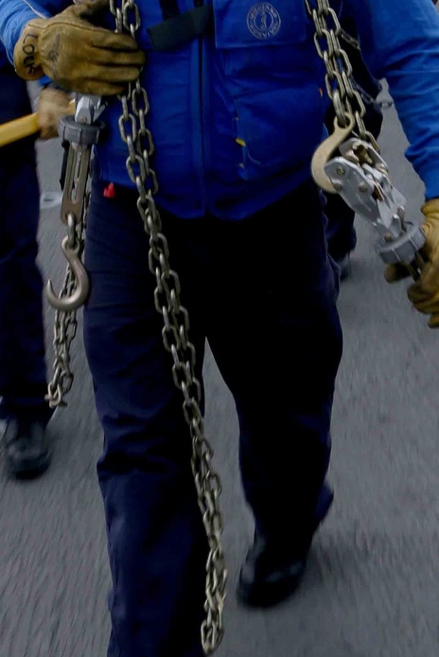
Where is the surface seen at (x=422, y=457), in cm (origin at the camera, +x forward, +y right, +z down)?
(394, 62, 39)

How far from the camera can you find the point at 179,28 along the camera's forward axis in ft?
7.74

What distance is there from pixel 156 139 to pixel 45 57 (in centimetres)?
27

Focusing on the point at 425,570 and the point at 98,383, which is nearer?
the point at 98,383

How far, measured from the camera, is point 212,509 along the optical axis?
2.68 m

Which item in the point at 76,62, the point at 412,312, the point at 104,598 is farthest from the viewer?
the point at 412,312

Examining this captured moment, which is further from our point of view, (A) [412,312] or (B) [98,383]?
(A) [412,312]

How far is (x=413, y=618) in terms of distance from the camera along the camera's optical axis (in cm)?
312

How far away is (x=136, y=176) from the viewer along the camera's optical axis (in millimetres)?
2466

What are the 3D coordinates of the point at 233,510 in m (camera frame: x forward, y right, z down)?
(3.68, 0.04, 0.52)

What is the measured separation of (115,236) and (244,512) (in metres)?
1.29

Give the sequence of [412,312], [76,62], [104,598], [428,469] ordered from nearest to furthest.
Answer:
[76,62] < [104,598] < [428,469] < [412,312]

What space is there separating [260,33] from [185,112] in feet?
0.71

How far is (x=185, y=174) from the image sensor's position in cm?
250

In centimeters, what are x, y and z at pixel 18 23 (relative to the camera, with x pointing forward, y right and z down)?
(260, -42, -64)

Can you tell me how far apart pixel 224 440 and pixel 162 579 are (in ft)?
4.92

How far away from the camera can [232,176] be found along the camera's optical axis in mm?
2518

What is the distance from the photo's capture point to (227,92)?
2424 millimetres

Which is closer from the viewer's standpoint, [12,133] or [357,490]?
[12,133]

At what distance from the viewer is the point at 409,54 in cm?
248

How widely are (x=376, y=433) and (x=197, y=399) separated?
5.21 ft

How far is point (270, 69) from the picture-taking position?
2427mm

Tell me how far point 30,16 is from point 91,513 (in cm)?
159
